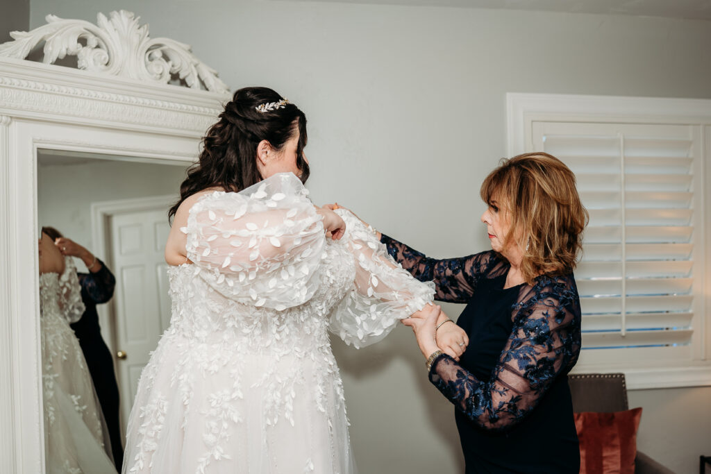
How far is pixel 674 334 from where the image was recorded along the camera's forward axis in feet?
8.70

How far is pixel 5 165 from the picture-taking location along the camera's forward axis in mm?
1632

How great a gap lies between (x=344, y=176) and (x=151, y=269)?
0.90 metres

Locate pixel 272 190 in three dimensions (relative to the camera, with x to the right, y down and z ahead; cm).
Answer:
(-20, -11, 129)

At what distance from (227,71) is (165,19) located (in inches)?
12.6

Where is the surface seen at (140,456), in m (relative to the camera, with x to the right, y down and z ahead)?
(-0.57, 0.58, 1.40)

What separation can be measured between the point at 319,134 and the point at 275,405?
131cm

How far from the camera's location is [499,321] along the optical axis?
152 centimetres

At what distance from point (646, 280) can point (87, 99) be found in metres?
2.59

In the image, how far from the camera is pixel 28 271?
5.46 feet

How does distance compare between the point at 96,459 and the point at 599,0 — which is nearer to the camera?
the point at 96,459

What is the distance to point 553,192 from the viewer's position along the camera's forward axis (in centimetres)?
146

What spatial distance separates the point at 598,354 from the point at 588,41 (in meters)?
1.54

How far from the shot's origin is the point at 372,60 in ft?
7.79

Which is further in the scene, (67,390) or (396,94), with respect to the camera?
(396,94)

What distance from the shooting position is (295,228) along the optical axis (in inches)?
48.4

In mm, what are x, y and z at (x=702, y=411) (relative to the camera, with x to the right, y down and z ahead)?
(1782, 896, 2711)

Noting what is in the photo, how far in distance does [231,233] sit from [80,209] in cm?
99

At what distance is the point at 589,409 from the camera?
2.44m

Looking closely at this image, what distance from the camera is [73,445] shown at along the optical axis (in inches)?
71.5
